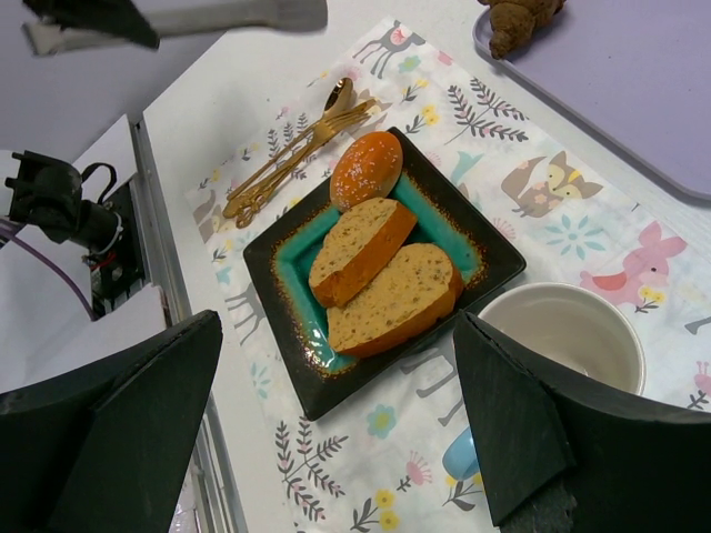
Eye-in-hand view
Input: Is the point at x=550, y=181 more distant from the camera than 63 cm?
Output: No
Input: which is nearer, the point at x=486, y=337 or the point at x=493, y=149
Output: The point at x=486, y=337
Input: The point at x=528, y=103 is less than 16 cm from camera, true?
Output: No
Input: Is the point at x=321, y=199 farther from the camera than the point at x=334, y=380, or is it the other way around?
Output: The point at x=321, y=199
